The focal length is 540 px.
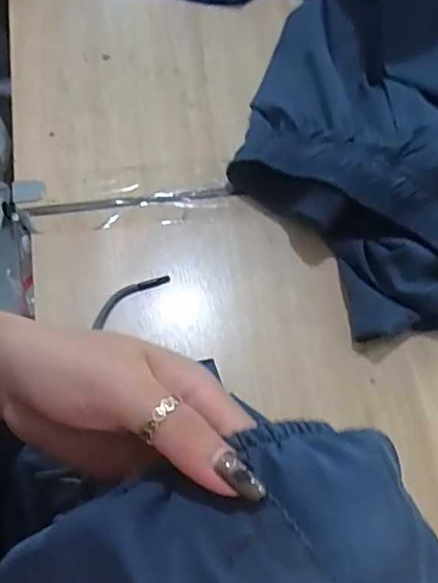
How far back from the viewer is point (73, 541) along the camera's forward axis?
0.562 ft

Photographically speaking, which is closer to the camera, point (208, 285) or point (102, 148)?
point (208, 285)

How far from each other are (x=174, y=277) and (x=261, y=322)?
0.264ft

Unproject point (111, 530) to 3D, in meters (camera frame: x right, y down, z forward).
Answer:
(-0.037, 0.082, 0.169)

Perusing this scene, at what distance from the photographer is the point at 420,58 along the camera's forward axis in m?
0.528

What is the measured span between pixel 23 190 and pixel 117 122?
10.6cm

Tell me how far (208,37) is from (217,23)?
0.071ft

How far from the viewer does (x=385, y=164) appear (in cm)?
43.9

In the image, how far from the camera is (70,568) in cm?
17.3

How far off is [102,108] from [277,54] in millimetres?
169

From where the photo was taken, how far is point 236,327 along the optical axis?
0.437 m

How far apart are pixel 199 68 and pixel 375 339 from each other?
30.5cm

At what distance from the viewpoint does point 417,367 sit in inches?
16.90

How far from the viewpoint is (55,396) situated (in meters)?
0.182

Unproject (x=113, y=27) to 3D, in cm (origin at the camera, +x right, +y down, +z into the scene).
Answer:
(-10.8, -24.8, 56.4)

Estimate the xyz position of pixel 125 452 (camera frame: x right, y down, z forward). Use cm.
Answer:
(-3.9, 6.8, 21.1)

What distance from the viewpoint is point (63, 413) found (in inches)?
7.26

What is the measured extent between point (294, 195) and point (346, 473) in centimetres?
30.8

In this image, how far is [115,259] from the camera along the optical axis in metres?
0.458
